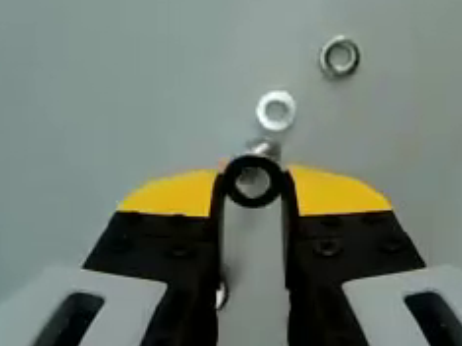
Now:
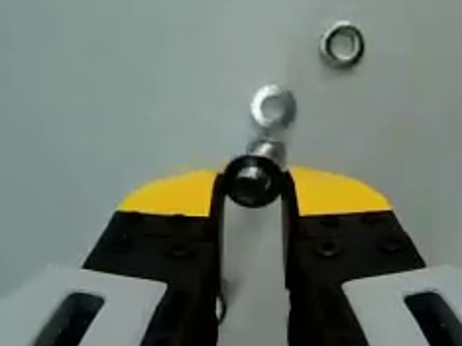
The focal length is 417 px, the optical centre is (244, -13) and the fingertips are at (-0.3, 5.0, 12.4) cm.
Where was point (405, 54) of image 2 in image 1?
[400, 69]
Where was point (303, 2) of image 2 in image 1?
[305, 19]
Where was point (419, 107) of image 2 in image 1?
[410, 117]
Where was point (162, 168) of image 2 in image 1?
[164, 168]
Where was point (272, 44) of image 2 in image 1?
[275, 56]
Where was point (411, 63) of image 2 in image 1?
[405, 78]
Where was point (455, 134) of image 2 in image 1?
[442, 144]
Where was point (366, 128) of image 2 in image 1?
[360, 134]
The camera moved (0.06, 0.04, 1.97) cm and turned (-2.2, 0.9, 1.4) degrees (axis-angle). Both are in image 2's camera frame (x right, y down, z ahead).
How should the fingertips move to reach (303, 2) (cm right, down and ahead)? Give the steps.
In image 1: (305, 19)
Lens distortion: small
With the camera's turn undone = (305, 19) rotated by (2.2, -0.9, -1.4) degrees = (299, 1)
Parallax in x = 299 - 303 = -4 px, too small to triangulate
Depth by eye ~ 18.4 cm
Right of the camera = (x - centre x) * depth / focal length = (303 - 244) * 18.4 / 417 = 2.6 cm
Down from the camera = (y - centre y) * depth / focal length = (2 - (-13)) * 18.4 / 417 = 0.7 cm
Offset = (right, down, depth) - fingertips = (2.6, 0.7, 18.4) - (-0.3, 5.0, 12.4) = (2.9, -4.3, 6.0) cm
Would closing now pinch that exact spot? no
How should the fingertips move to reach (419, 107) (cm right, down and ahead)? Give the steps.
In image 1: (410, 117)
Lens distortion: too large to triangulate
Depth by eye ~ 16.6 cm
Right of the camera ~ 7.7 cm
Down from the camera ~ 5.2 cm
Offset = (right, down, depth) - fingertips = (7.7, 5.2, 16.6) - (-0.3, 5.0, 12.4) = (8.0, 0.2, 4.2) cm
Would closing now pinch that exact spot? no
